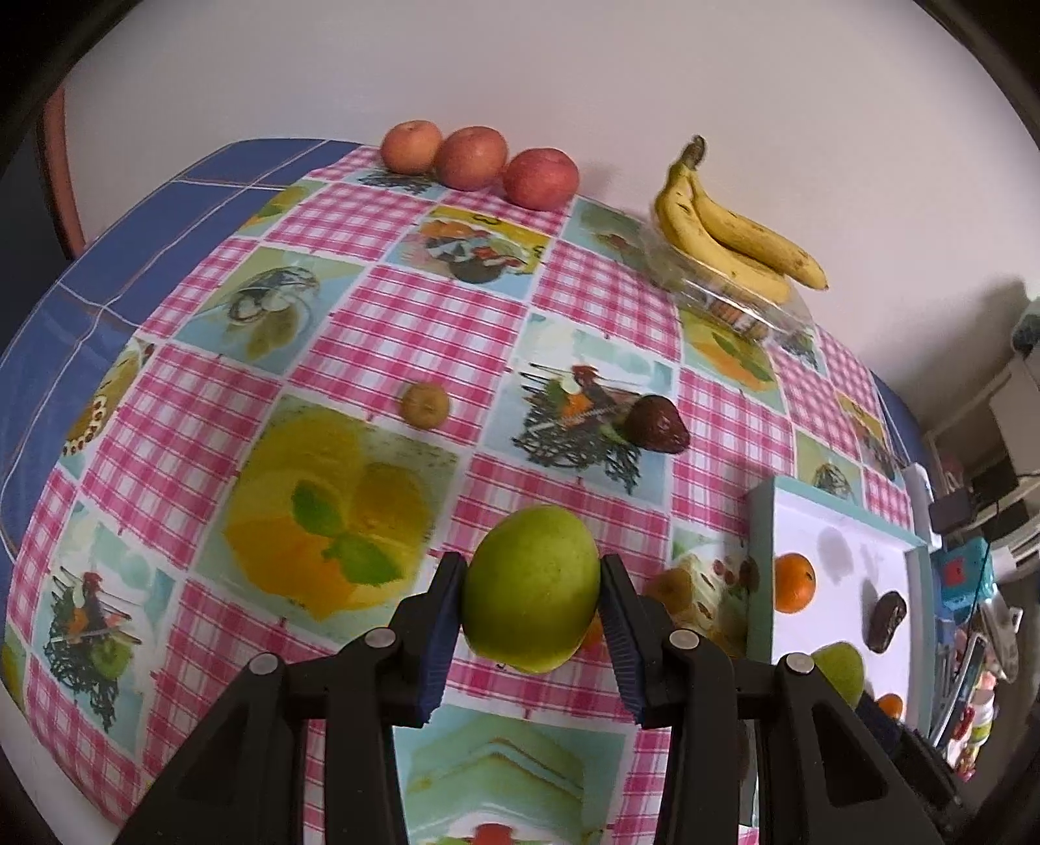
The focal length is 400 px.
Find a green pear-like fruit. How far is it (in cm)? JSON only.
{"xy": [533, 604], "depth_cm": 9.1}
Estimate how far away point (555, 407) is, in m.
0.241
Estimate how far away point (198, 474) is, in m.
0.163
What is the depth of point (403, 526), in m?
0.185
